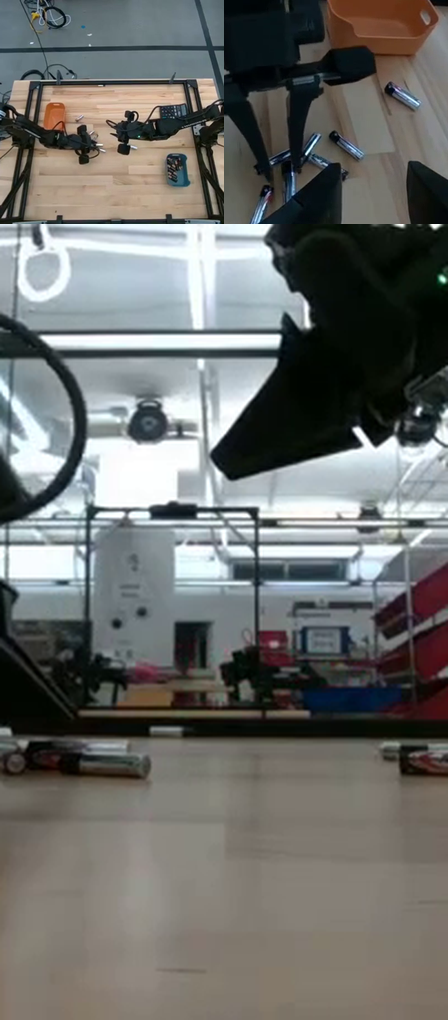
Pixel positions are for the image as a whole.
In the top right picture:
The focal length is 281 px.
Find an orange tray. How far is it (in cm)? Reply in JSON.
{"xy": [380, 12], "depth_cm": 45.7}
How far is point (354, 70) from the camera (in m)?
0.237
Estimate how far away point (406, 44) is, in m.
0.400
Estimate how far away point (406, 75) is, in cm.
39.5
